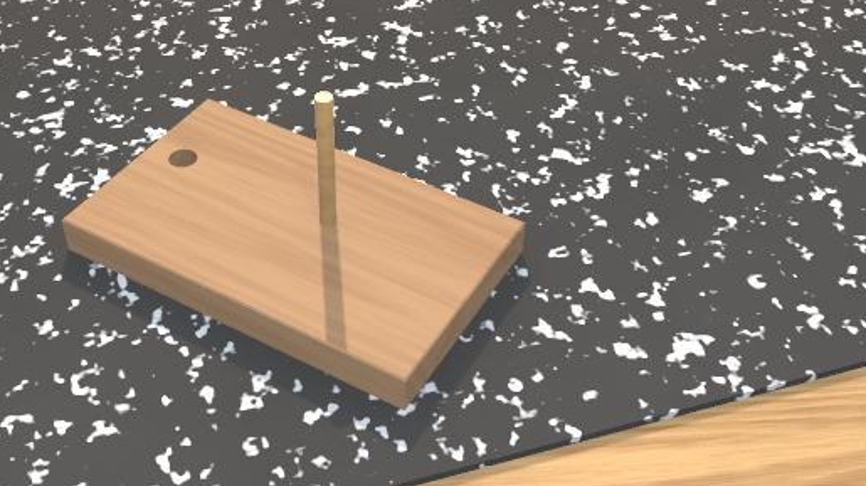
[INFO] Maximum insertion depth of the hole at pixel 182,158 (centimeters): 0.6
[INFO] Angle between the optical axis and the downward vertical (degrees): 46
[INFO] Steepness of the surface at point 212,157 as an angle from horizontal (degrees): 0
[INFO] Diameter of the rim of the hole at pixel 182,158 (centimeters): 0.8
